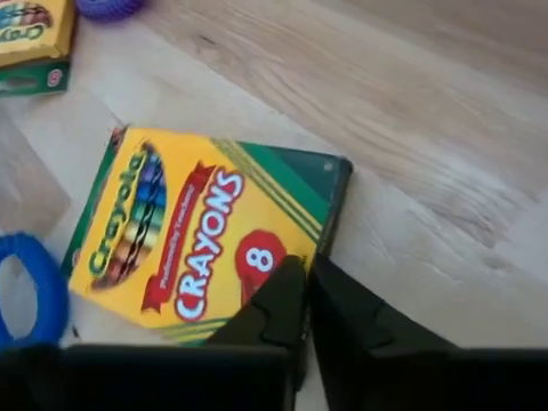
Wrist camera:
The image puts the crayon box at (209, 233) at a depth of 118 mm.
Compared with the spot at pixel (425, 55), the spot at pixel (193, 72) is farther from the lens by 37 mm.
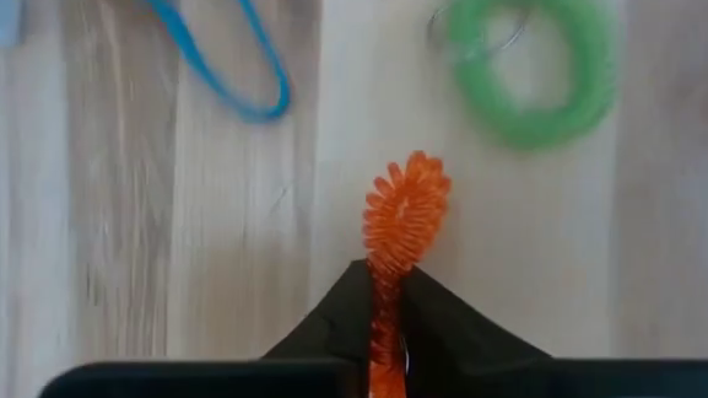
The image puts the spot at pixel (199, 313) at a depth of 118 mm.
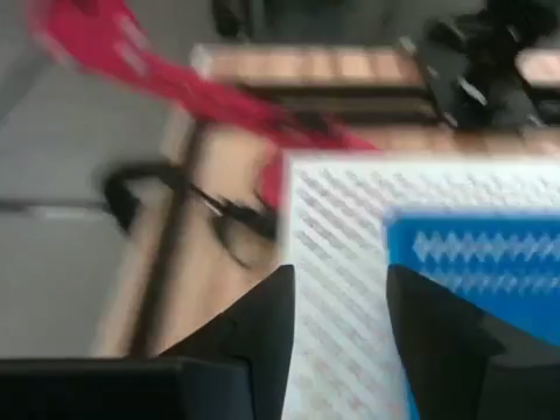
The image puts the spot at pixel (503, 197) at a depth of 230 mm.
